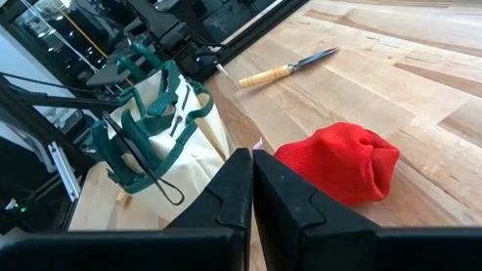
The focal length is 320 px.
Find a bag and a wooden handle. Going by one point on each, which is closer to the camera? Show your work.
Bag: at (167, 133), depth: about 32.8 cm
Wooden handle: at (274, 74), depth: about 53.3 cm
Compare the depths: 32.8 < 53.3
Closer to the camera: bag
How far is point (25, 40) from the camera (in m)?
3.419
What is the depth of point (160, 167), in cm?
31.3
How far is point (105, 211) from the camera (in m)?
0.562
